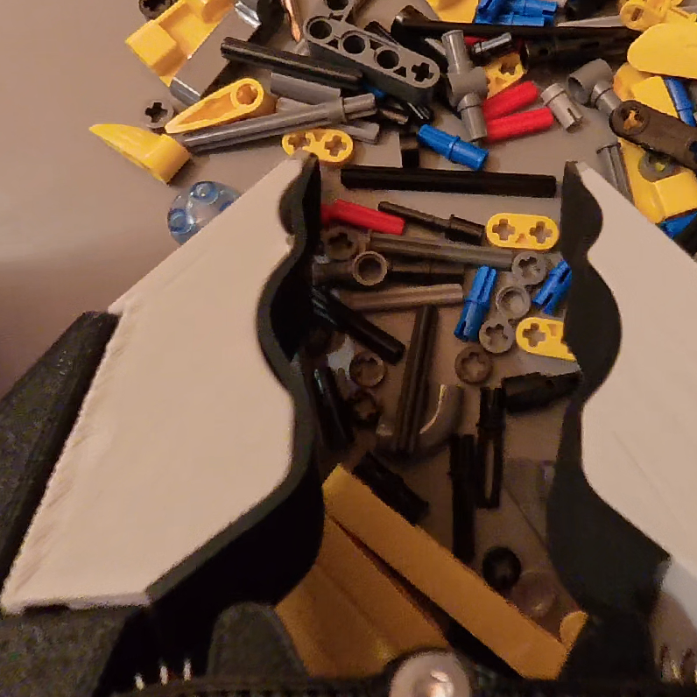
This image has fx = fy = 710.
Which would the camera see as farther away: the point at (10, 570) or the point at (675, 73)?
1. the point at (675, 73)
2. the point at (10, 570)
1. the point at (675, 73)
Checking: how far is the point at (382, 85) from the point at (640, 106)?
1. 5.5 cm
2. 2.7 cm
1. 5.5 cm
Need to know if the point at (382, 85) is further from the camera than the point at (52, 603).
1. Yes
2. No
1. Yes
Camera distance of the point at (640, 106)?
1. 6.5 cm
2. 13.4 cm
2. 13.4 cm
